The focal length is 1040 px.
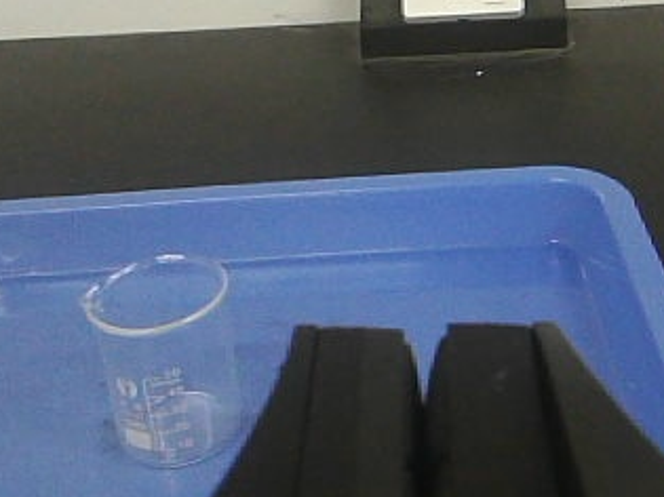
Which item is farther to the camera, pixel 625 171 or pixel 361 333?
pixel 625 171

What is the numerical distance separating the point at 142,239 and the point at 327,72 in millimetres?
255

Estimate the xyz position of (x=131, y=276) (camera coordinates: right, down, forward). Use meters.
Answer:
(-0.071, 0.010, 0.385)

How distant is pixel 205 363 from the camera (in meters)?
0.37

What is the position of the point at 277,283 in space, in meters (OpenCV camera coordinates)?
(-0.024, 0.016, 0.480)

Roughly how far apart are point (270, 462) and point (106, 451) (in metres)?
0.32

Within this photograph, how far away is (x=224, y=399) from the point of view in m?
0.39

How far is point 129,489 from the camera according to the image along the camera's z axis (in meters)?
0.38

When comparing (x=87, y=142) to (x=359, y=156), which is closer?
(x=359, y=156)

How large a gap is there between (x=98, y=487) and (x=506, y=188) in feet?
0.70

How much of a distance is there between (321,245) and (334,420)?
39.3 cm

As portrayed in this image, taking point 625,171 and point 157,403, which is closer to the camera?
point 157,403

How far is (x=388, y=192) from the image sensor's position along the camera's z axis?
1.571 ft

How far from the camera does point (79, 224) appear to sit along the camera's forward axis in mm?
498

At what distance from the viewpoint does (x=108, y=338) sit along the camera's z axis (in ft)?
1.18

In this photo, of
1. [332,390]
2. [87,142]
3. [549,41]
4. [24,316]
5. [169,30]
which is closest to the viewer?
[332,390]

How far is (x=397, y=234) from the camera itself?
48.4cm

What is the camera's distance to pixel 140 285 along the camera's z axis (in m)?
0.39

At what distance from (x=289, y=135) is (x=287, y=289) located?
0.17 meters

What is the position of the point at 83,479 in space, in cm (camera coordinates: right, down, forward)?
(-8.6, 8.0, 38.8)

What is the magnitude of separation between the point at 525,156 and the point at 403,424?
490mm

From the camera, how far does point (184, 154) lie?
0.61 meters

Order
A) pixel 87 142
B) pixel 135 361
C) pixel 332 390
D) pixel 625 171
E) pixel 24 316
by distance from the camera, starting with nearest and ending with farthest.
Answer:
pixel 332 390, pixel 135 361, pixel 24 316, pixel 625 171, pixel 87 142
